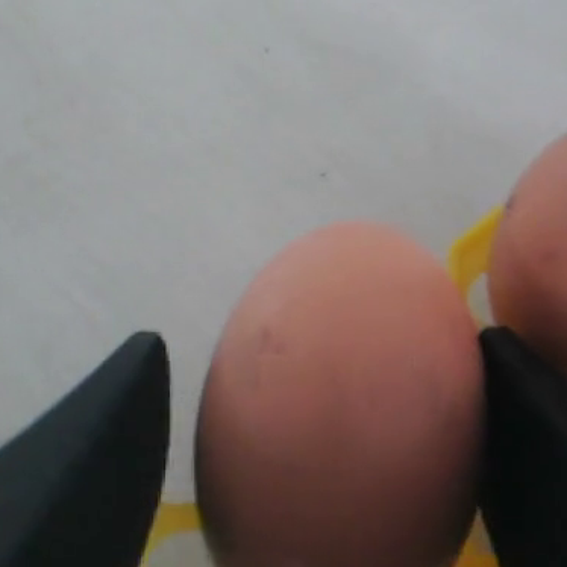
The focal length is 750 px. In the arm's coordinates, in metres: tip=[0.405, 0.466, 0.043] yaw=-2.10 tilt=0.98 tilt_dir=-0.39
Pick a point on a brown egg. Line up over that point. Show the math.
Brown egg: at (338, 413)
Going straight down, the gripper lands at: (324, 382)
Error right in the image ≈ 0.007 m
Error up in the image ≈ -0.013 m
Image right, in the arm's axes = (cos(yaw), sin(yaw)) = (cos(-2.10), sin(-2.10)) = (-0.505, -0.863)
Image up, in the arm's axes = (-sin(yaw), cos(yaw)) = (0.863, -0.505)
Move = error right × image right + error up × image up = 0.007 × (-0.505, -0.863) + (-0.013) × (0.863, -0.505) = (-0.015, 0.001) m
Target = tip + move = (0.405, 0.466) + (-0.015, 0.001) = (0.390, 0.467) m
Distance to move = √((-0.015)² + 0.001²) = 0.015 m
Lined up before the move (within 0.02 m)? 0.015 < 0.02, so yes
